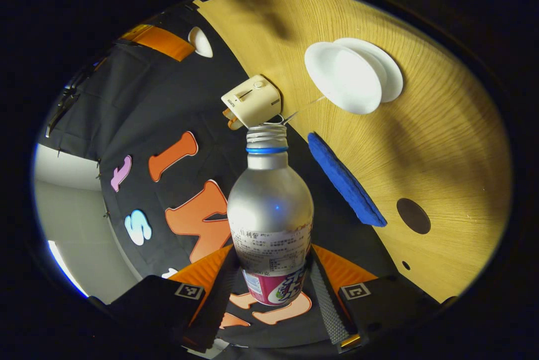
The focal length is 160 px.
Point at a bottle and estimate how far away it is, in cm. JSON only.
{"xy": [269, 210], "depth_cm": 7.9}
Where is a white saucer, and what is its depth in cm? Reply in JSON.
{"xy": [389, 94], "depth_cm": 8.0}
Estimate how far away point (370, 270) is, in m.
0.41
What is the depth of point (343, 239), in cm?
45.2
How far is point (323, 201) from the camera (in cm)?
48.6
